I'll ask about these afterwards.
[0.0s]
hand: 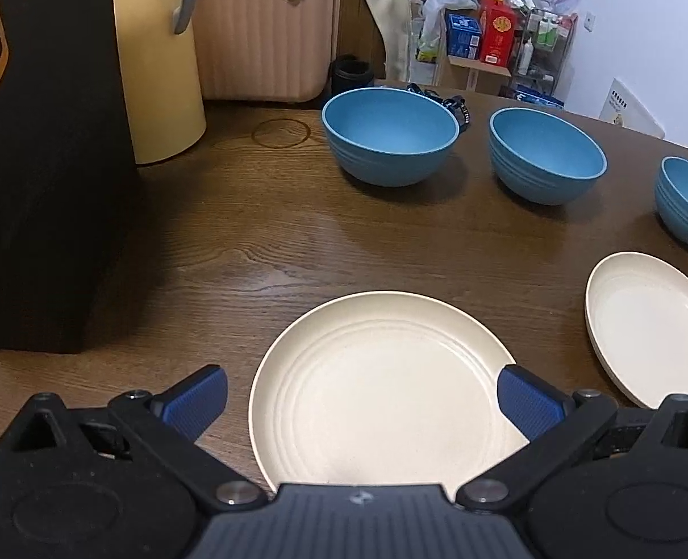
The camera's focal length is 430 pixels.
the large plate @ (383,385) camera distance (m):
0.31
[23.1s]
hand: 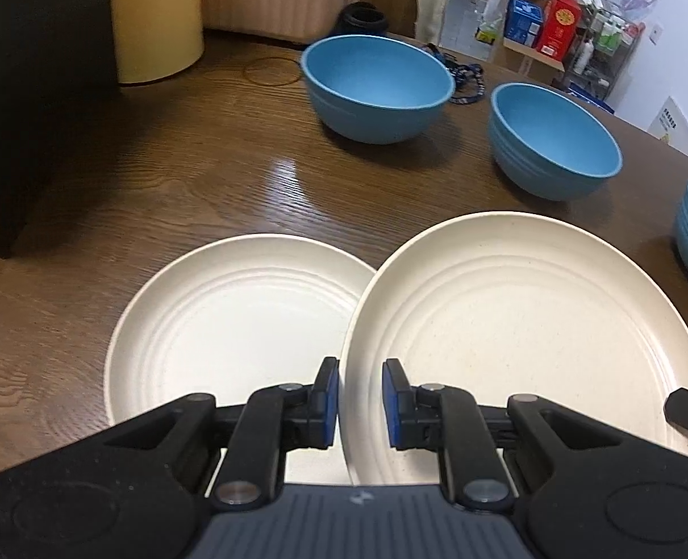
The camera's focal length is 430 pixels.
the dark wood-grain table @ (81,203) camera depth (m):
0.33
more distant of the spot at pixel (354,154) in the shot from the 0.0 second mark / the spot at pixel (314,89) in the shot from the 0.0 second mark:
spot at pixel (314,89) in the shot from the 0.0 second mark
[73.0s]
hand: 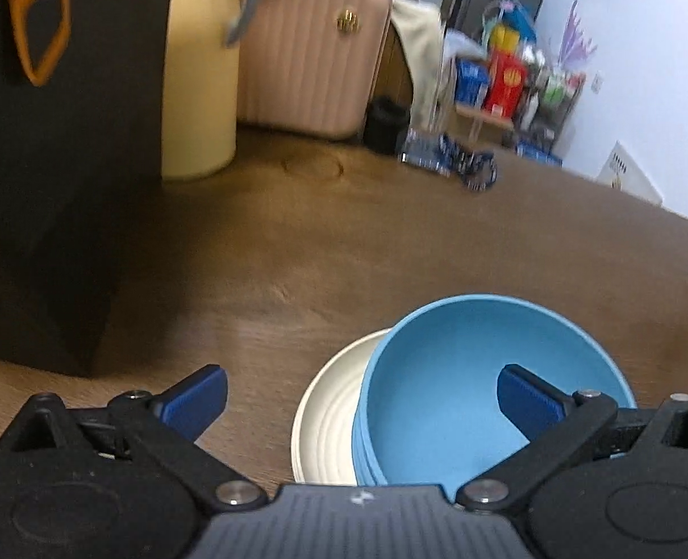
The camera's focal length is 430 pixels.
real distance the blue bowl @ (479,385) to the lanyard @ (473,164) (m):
0.43
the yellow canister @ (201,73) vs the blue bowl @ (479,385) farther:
yellow canister
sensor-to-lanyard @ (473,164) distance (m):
0.59
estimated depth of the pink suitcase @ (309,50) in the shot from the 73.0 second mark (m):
0.48
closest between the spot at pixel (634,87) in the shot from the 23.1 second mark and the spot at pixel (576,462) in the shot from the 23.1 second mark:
spot at pixel (576,462) in the shot from the 23.1 second mark
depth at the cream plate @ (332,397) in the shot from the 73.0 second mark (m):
0.29
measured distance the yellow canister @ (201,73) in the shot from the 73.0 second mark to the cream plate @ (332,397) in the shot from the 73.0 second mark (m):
0.34
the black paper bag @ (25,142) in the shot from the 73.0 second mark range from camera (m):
0.17
